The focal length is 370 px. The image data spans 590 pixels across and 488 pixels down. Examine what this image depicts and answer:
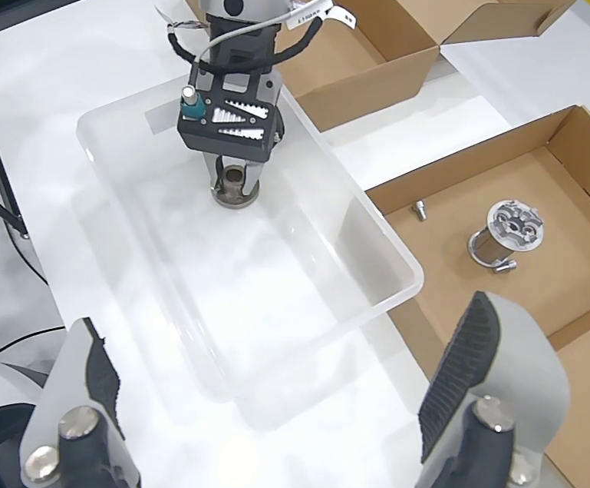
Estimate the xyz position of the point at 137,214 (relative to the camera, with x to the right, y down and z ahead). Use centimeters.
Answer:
(-17.6, -3.0, 40.9)

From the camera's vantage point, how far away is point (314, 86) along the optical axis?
1.639ft

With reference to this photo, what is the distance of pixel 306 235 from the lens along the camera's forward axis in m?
0.41

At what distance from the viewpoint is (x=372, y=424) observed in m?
0.33

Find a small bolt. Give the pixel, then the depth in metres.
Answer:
(421, 209), 0.426 metres

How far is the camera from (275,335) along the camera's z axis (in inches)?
14.18

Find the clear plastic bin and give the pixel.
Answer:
[405,276]

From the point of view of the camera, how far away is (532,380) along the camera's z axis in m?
0.08

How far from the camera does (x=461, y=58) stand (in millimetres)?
1445

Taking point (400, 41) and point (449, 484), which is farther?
point (400, 41)

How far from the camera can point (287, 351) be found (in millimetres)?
354

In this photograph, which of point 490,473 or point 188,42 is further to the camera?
point 188,42

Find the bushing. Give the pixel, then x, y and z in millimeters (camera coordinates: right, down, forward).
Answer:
(233, 190), at (-69, -55, 409)

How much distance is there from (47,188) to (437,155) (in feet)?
1.52

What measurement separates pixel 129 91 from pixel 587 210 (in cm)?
59.8

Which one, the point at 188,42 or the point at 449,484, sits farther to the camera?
the point at 188,42

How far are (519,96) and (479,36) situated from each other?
3.549ft

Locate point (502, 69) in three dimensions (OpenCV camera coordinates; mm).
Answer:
(797, -670, 1435)

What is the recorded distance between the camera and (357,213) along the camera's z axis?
34.9cm

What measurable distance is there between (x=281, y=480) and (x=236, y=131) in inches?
11.51
